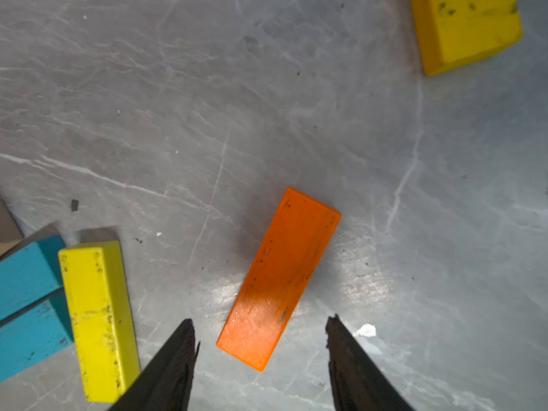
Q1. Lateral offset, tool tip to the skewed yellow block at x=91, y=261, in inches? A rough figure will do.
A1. Around 4 in to the left.

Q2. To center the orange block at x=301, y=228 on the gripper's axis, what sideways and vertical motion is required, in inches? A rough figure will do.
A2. It's 1 in to the right and 1 in up.

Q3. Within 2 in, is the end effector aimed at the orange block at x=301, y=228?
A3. Yes

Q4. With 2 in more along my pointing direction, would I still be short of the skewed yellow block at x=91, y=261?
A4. No

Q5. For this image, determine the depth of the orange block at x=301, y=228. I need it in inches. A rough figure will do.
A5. It's about 4 in away.

